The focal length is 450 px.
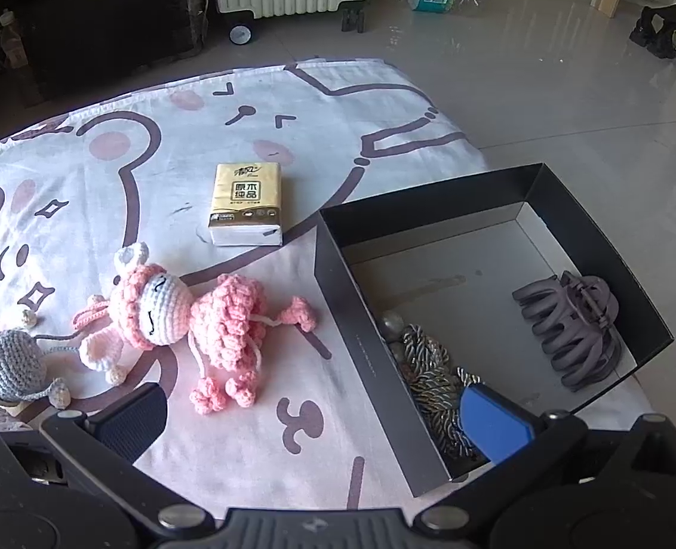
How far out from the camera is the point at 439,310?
31.6 cm

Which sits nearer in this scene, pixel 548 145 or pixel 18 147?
pixel 18 147

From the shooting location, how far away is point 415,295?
12.65 inches

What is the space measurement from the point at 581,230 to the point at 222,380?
28.2 cm

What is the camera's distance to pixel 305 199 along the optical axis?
1.224 feet

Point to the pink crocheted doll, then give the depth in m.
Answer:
[190, 320], 0.267 m

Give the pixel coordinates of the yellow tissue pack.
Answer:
(248, 204)

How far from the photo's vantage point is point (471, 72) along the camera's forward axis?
34.66 inches

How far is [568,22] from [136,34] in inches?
53.88

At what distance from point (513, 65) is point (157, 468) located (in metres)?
1.07

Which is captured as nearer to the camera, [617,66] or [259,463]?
[259,463]

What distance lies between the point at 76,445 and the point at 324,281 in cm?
23.5

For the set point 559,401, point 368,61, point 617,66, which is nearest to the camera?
point 559,401

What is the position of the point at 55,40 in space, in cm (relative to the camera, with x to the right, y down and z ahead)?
(-53.5, -45.7, 64.3)

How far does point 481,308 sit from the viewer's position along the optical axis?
0.32 m

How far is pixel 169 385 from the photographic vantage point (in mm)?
270

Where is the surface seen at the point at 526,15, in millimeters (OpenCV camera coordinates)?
(623, -840, 1178)

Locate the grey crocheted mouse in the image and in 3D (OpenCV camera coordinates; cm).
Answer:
(11, 355), at (-20.6, 5.1, 22.3)

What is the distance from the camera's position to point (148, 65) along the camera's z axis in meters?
0.81

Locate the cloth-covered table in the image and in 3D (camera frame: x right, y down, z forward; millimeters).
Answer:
(46,218), at (-267, -53, 345)

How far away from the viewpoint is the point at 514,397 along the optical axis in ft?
0.92
